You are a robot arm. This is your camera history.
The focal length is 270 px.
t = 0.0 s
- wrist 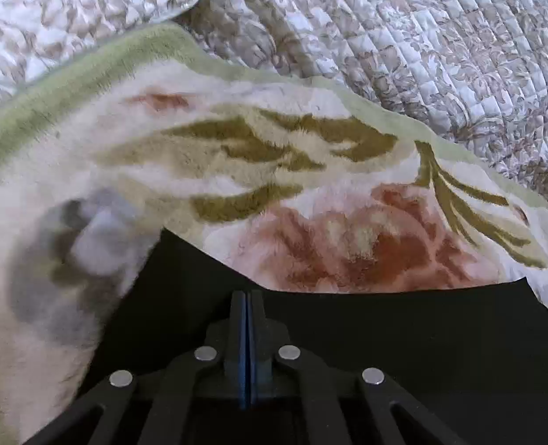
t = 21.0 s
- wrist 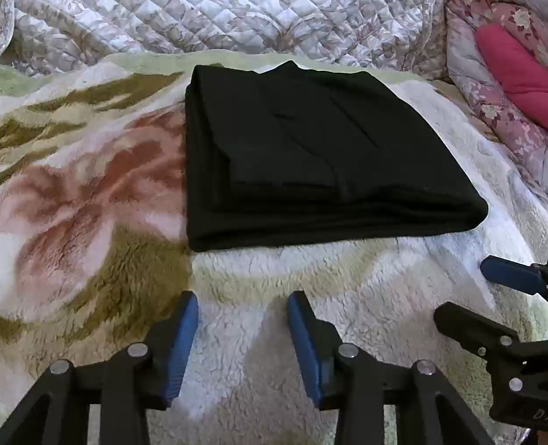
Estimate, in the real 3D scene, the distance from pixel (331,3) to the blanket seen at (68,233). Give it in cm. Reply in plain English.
Just about 47.0 centimeters.
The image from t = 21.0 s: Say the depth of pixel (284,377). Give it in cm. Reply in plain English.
I'd estimate 10.1 centimeters.
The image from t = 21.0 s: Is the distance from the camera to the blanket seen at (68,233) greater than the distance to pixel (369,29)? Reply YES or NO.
NO
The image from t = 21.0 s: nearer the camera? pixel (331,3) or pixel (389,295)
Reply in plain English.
It looks like pixel (389,295) is nearer.
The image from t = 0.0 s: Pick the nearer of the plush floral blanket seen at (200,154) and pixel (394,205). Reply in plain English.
Pretty sure it's the plush floral blanket seen at (200,154).
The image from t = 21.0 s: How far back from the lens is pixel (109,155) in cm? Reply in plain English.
Looks like 17.9 centimeters.
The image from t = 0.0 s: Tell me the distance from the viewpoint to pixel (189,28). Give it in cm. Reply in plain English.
Its depth is about 32.6 centimeters.
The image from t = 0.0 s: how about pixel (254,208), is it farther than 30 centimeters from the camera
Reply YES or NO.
NO
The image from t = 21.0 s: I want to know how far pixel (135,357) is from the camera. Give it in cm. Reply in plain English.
It's roughly 6.7 centimeters from the lens.
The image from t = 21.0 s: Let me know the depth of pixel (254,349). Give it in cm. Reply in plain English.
Depth: 10.7 centimeters.
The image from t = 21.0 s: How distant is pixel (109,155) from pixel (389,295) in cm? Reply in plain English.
Looks like 21.6 centimeters.
